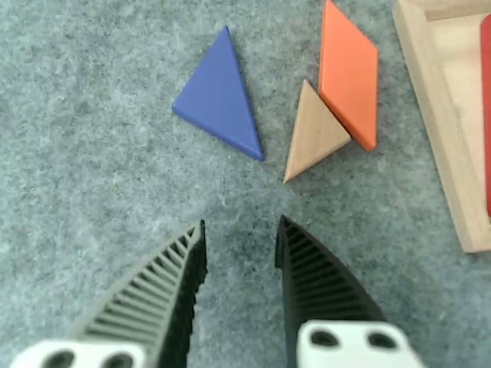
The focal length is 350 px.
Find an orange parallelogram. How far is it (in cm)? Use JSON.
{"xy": [350, 72], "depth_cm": 16.3}
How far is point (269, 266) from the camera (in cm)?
15.5
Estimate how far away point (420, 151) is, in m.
0.163
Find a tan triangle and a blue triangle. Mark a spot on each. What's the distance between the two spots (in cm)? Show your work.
Tan triangle: at (314, 134), depth: about 15.6 cm
Blue triangle: at (219, 96), depth: about 16.1 cm
Gap across the image: about 4.7 cm
Depth gap = 16.1 - 15.6 = 0.5 cm
Straight-line distance = sqrt(gap across the image^2 + depth gap^2) = sqrt(4.7^2 + 0.5^2) = 4.7 cm
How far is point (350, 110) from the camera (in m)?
0.159
